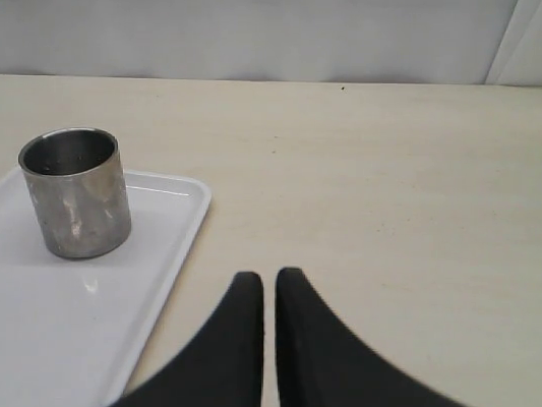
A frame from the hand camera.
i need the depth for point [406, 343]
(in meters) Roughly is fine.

About 0.35 meters.

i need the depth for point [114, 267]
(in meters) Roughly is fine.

About 0.39 meters.

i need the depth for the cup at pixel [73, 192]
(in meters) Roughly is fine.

About 0.35 meters.

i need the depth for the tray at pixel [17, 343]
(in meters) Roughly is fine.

About 0.33 meters.

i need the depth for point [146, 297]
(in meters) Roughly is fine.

About 0.36 meters.

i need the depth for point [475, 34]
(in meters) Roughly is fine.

About 0.67 meters.

